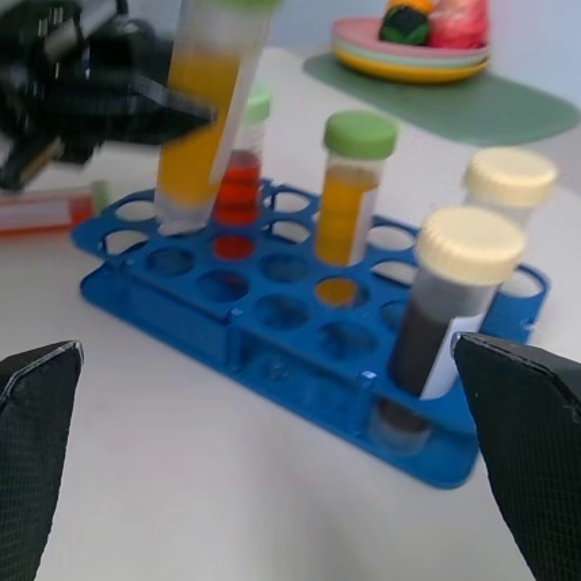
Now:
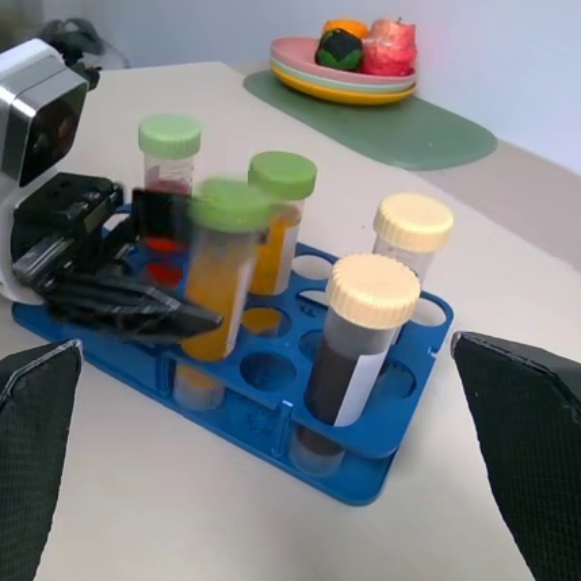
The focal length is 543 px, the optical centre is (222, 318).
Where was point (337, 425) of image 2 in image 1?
[424, 399]
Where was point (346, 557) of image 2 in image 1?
[434, 542]
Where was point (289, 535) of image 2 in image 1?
[370, 517]
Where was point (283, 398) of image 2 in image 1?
[364, 369]
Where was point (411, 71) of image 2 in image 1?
[483, 43]
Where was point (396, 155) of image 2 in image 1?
[468, 131]
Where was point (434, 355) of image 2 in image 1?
[528, 327]
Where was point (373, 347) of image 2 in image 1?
[467, 309]
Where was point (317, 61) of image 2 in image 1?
[382, 39]
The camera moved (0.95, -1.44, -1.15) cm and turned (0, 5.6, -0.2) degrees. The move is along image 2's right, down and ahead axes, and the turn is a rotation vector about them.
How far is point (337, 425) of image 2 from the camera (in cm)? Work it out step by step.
Same point in image 1: (424, 399)
Lens distortion: small
Without the rotation = (424, 399) rotated by (0, -5.6, 0.2) degrees = (365, 397)
Shift in x = 365 - 337 = 28 px
Pixels from centre = 365 - 222 = 143 px
Depth = (focal length * move right - pixels from centre * move ahead) / shift = (543 * 0.95 - 143 * (-1.15)) / 28 = (515.85 - (-164.45)) / 28 = 680.3 / 28 = 24.3 cm
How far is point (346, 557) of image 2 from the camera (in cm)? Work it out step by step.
Same point in image 1: (434, 542)
Lens distortion: small
Without the rotation = (434, 542) rotated by (0, -5.6, 0.2) degrees = (374, 535)
Shift in x = 374 - 346 = 28 px
Pixels from centre = 374 - 222 = 152 px
Depth = (focal length * move right - pixels from centre * move ahead) / shift = (543 * 0.95 - 152 * (-1.15)) / 28 = (515.85 - (-174.8)) / 28 = 690.65 / 28 = 24.7 cm
